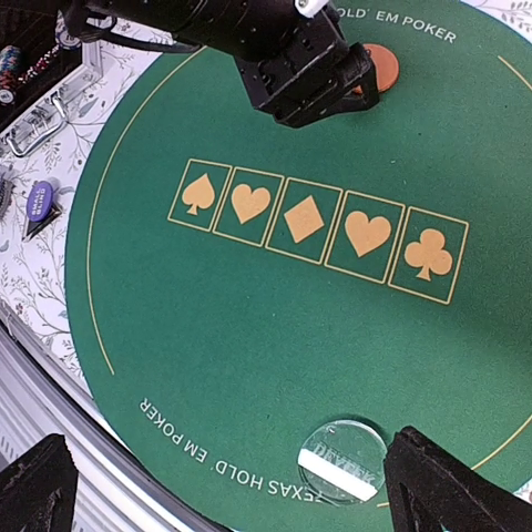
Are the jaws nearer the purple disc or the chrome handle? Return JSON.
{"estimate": "purple disc"}
